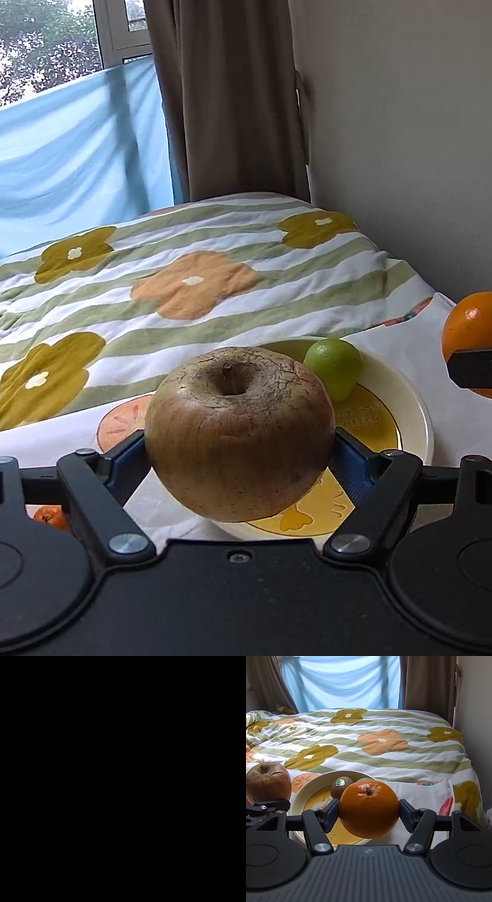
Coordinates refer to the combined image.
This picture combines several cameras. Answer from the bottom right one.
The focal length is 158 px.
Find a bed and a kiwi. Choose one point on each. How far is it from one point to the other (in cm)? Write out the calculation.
Bed: at (366, 744), depth ≈ 86.3 cm
Kiwi: at (340, 785), depth ≈ 31.8 cm
Gap in the image plane ≈ 16.1 cm
Depth gap = 86.3 − 31.8 = 54.5 cm
Straight-line distance = √(gap in the image plane² + depth gap²) = √(16.1² + 54.5²) = 56.8 cm
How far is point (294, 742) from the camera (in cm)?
98.7
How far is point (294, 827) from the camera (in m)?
0.084
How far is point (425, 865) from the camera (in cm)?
4.5
